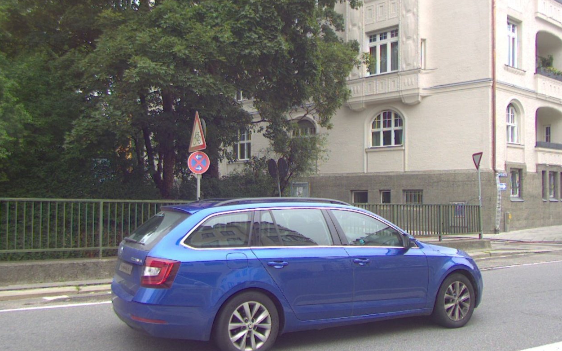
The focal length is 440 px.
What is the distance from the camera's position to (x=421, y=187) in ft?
73.6

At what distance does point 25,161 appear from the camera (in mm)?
12112

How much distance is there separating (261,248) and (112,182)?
10.6 meters

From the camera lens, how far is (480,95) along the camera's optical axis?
69.6ft

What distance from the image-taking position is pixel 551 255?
12.0m

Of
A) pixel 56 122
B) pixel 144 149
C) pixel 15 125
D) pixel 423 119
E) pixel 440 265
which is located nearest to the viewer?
pixel 440 265

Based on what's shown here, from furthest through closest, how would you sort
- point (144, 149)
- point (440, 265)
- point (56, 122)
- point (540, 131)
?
point (540, 131), point (144, 149), point (56, 122), point (440, 265)

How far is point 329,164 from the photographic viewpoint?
994 inches

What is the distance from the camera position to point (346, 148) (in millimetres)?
24718

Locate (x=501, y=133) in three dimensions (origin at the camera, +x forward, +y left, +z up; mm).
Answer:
(21826, -10186, 1864)

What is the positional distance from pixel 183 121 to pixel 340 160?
12.5 m

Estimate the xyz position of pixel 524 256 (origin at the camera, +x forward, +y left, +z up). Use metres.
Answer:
(11.68, -6.07, -1.98)

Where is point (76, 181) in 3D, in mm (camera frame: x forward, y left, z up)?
(12915, 6220, -163)

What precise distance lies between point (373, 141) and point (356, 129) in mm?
1126

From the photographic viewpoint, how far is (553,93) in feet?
82.6

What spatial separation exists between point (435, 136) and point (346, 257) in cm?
1904

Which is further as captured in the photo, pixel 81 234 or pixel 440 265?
pixel 81 234

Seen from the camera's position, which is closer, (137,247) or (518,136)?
(137,247)

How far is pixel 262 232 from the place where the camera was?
14.4 ft

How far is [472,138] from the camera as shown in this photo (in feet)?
70.0

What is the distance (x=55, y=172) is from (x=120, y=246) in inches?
397

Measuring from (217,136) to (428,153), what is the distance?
1292 centimetres

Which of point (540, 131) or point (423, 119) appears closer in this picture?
point (423, 119)
